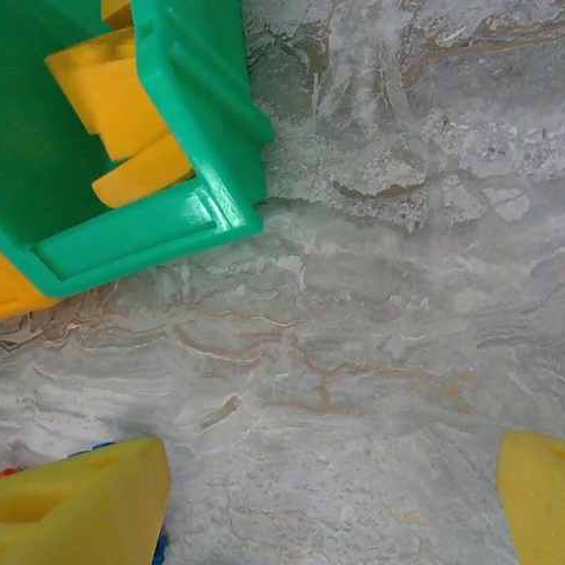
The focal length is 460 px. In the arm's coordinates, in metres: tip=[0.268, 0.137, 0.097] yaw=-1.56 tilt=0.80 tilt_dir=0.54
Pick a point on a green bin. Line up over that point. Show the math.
Green bin: pixel (26, 164)
Where the gripper would land: (437, 425)
Offset right in the picture ≈ -0.171 m
Offset up in the picture ≈ 0.119 m
Picture right, in the arm's axes = (cos(yaw), sin(yaw)) = (cos(-1.56), sin(-1.56)) = (0.011, -1.000)
Picture up, in the arm's axes = (-sin(yaw), cos(yaw)) = (1.000, 0.011)
Move = offset right * picture right + offset up * picture up = -0.171 * (0.011, -1.000) + 0.119 * (1.000, 0.011) = (0.117, 0.172) m
Target = tip + move = (0.268, 0.137) + (0.117, 0.172) = (0.385, 0.309) m
Distance to move = sqrt(0.117^2 + 0.172^2) = 0.208 m
Lined up already (within 0.02 m)? 0.208 >= 0.02, so no
